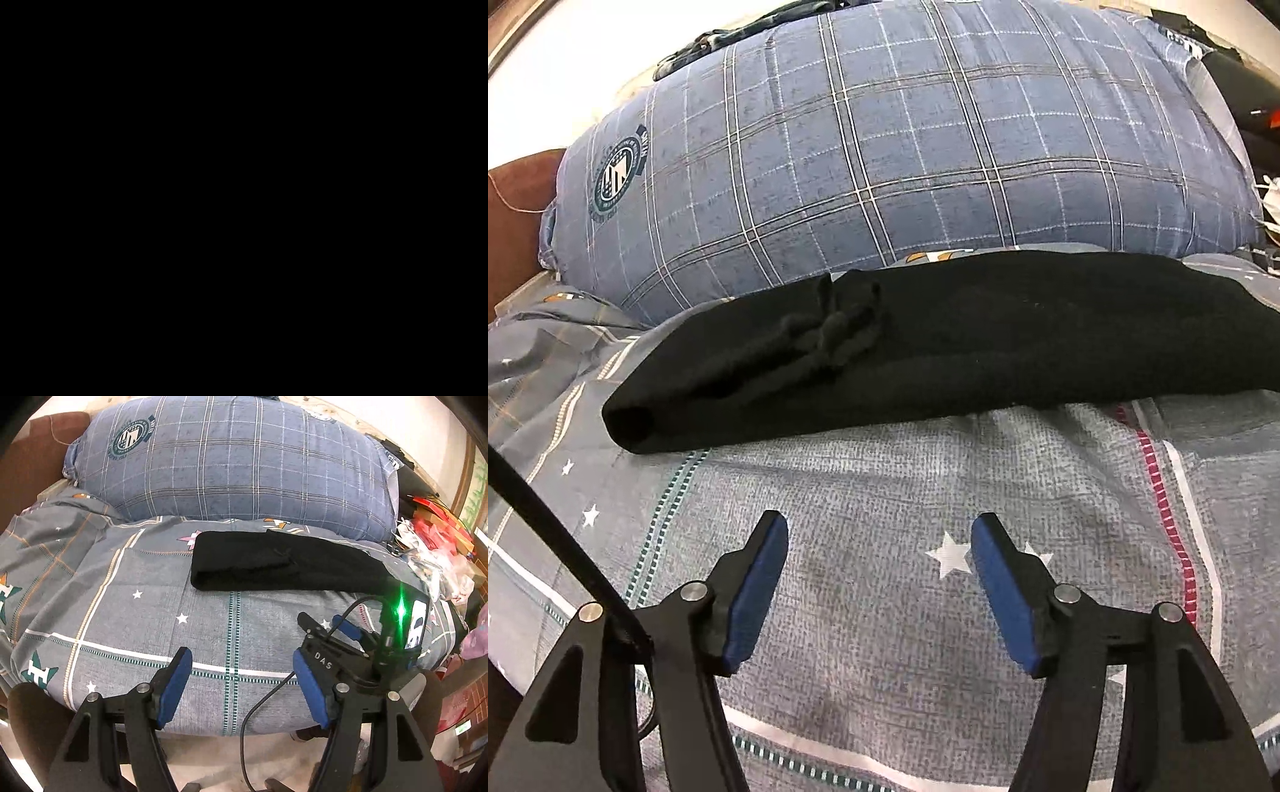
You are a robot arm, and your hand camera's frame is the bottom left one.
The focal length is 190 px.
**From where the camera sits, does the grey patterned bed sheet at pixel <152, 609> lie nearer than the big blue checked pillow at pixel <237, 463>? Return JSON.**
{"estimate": true}

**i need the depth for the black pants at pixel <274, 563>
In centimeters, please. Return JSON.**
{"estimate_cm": 27.9}

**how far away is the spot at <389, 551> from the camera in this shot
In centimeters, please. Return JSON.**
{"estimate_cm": 54.9}

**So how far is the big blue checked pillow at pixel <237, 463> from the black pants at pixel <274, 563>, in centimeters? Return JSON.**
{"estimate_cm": 36.6}

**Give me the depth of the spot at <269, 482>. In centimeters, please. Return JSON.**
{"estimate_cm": 46.4}

